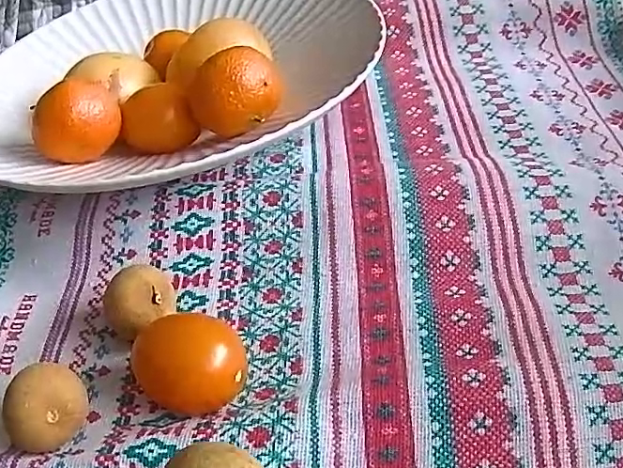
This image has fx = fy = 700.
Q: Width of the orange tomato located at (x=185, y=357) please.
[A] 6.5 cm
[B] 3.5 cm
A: [B]
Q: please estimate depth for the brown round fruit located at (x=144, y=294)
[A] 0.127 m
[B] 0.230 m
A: [B]
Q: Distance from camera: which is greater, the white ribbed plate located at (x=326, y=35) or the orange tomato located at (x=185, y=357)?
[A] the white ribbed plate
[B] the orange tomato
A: [A]
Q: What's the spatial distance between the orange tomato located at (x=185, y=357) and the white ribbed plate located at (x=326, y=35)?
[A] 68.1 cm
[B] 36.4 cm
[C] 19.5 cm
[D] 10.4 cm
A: [C]
